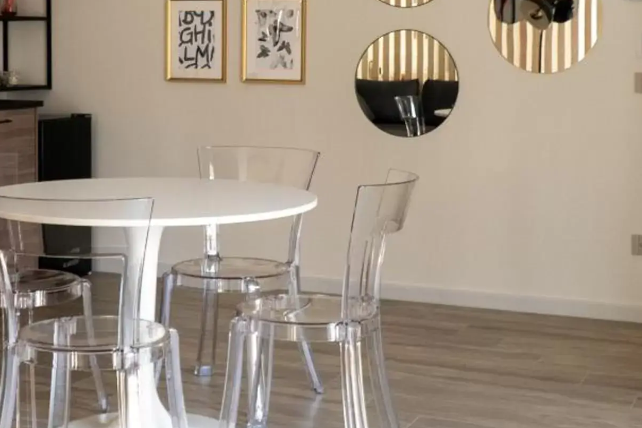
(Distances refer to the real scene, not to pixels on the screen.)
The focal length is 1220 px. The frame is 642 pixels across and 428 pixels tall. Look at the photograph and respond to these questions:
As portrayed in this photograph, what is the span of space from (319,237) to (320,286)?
0.25 metres

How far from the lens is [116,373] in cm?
358

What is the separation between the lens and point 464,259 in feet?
19.5

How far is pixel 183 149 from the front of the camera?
640 cm

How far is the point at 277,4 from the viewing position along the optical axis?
6.11 meters

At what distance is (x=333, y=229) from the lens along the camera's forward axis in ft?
20.2

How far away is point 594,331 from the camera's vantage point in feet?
18.0

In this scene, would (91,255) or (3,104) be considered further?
(3,104)

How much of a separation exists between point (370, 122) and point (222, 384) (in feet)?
6.26

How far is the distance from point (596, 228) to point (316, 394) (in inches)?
74.9

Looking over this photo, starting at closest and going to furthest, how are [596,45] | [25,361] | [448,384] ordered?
[25,361], [448,384], [596,45]

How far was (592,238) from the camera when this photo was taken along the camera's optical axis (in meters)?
5.71

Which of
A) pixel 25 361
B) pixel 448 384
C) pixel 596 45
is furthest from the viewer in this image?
pixel 596 45

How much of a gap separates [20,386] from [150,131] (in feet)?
8.03

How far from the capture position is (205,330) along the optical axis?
458 centimetres

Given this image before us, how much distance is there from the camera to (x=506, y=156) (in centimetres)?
581

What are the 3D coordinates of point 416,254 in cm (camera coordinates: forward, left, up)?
(602, -46, -19)

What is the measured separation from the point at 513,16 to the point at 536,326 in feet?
4.64

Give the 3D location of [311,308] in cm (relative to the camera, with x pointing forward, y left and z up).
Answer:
(367, 3, -28)

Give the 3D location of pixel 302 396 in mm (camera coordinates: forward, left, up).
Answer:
(4376, 68, -637)

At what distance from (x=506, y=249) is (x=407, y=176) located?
7.18 ft

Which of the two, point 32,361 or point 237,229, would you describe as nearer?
point 32,361

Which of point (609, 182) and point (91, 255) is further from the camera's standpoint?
point (609, 182)
